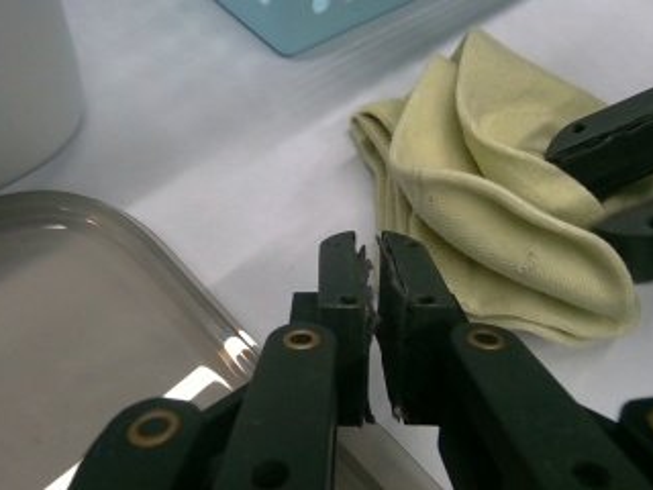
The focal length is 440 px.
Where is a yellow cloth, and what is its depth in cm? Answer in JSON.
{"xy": [498, 211], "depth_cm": 9.9}
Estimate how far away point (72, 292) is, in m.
0.11
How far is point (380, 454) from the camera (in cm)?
10.2
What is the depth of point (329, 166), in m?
0.14
